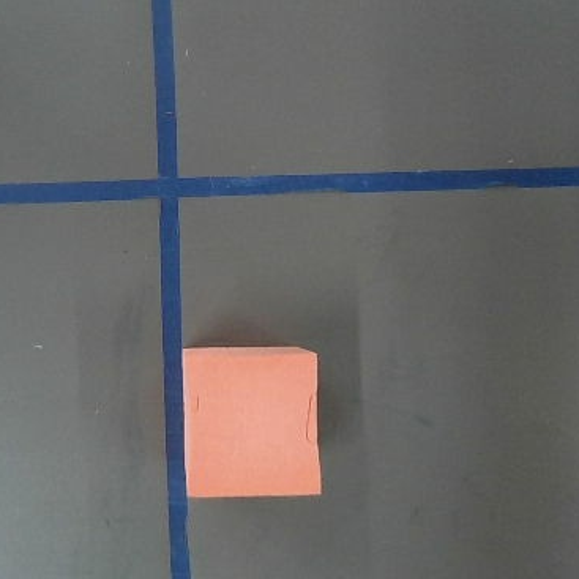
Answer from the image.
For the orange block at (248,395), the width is 5.7 cm.
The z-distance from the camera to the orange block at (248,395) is 32.0 cm.
